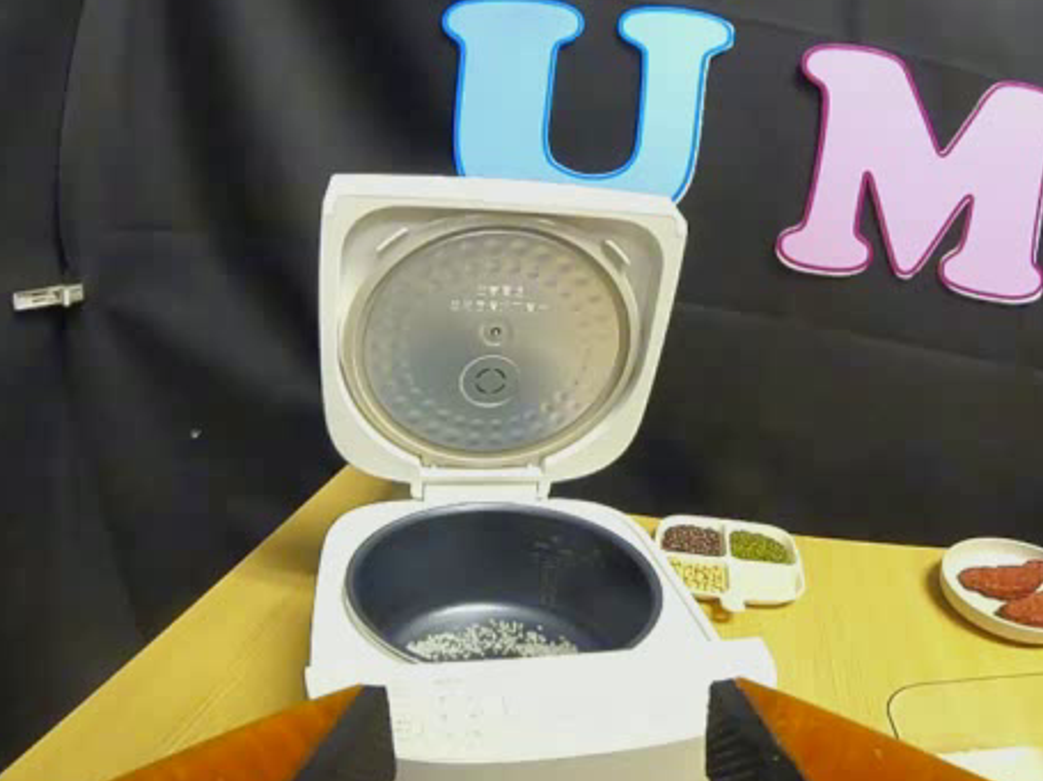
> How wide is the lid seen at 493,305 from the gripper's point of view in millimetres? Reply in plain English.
About 229 millimetres.
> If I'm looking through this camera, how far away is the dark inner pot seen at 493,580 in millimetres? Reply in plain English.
Close to 553 millimetres.
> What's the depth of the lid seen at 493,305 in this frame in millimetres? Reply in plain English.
Around 473 millimetres.
